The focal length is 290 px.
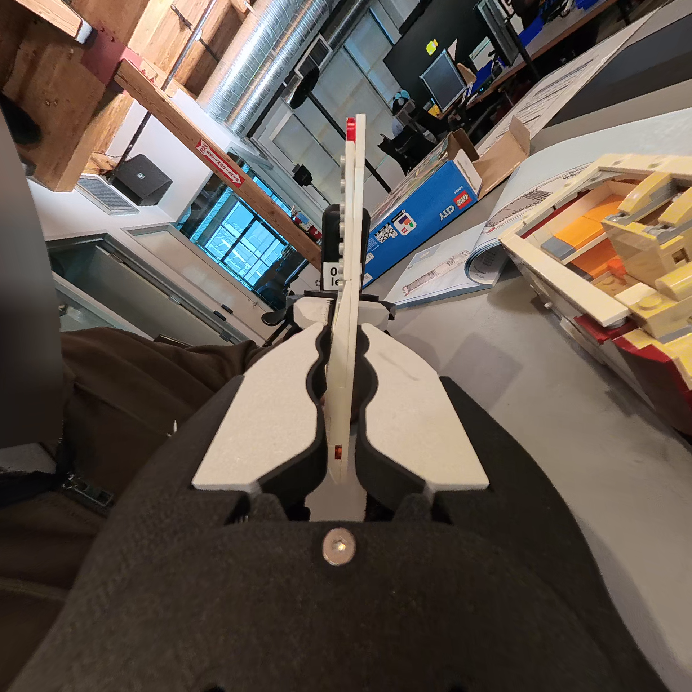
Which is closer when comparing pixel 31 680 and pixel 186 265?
pixel 31 680

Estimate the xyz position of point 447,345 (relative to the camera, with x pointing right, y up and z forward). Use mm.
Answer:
(94, 0, 268)

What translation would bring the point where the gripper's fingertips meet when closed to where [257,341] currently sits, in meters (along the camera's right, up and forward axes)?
(-1.061, 0.050, 3.354)

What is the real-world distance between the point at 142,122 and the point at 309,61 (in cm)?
310.7

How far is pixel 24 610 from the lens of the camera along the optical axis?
0.579 feet

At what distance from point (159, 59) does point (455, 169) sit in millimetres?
4594

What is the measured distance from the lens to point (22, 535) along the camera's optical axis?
19.9cm

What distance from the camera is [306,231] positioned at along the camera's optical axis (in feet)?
9.70

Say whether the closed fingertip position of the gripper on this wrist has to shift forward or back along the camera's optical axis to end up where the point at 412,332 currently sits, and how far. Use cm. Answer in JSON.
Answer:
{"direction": "forward", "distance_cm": 18.9}

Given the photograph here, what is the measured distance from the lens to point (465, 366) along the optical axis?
0.766 ft

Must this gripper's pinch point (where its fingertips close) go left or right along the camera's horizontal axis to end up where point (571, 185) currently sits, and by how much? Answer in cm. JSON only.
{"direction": "right", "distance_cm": 12.9}

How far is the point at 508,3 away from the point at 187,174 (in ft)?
12.41

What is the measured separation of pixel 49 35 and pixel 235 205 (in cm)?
266.3

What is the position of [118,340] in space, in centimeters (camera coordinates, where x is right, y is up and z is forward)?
(-28.8, 0.8, 36.7)

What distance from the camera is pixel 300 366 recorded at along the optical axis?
3.90 inches

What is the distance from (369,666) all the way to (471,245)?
0.38m

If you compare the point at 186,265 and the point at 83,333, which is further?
the point at 186,265

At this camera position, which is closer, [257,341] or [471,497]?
[471,497]

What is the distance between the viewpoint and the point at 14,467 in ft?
0.72

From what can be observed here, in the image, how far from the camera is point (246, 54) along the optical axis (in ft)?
11.44

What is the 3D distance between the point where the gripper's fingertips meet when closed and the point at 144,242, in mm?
3968

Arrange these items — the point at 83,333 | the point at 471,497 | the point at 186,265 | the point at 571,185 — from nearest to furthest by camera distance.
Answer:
the point at 471,497 < the point at 571,185 < the point at 83,333 < the point at 186,265

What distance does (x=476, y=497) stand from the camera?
0.06 metres

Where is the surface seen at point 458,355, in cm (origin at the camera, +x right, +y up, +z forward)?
(9.6, -0.8, 24.8)

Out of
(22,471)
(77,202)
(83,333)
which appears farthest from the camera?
(77,202)

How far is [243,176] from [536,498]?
321.5 centimetres

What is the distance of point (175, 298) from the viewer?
3.11 meters
